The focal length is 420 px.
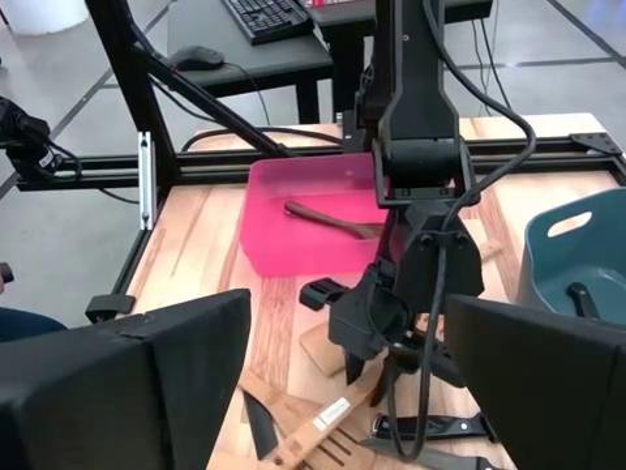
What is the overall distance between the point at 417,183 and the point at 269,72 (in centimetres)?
64.5

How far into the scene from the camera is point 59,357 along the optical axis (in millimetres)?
48

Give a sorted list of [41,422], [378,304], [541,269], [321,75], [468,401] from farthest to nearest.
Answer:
[321,75] → [541,269] → [468,401] → [378,304] → [41,422]

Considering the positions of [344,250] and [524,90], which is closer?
[344,250]

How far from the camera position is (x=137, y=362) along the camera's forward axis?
0.056 m

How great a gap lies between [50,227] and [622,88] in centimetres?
330.7

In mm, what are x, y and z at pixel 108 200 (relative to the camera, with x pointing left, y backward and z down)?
(1024, -2115, -173)

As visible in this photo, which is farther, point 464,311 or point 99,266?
point 99,266

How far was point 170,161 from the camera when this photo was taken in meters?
0.710

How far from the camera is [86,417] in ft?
0.152

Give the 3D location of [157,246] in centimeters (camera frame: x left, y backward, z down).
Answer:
(23.4, -63.3, 1.7)

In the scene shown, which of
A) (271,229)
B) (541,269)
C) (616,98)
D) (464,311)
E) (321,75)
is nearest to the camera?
(464,311)

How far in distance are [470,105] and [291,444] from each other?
250.9 cm

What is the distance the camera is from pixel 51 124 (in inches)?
106.71

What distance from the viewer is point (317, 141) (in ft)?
2.622

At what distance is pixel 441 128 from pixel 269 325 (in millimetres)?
305

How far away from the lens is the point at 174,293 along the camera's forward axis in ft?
1.856

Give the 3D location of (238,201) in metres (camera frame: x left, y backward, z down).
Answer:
(0.123, -0.694, -0.054)

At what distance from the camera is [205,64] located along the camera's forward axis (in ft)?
2.946

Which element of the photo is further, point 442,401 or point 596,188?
point 596,188

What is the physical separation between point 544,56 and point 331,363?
3252mm

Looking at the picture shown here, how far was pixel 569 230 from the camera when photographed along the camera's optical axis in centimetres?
49.1

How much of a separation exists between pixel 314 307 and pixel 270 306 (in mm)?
114
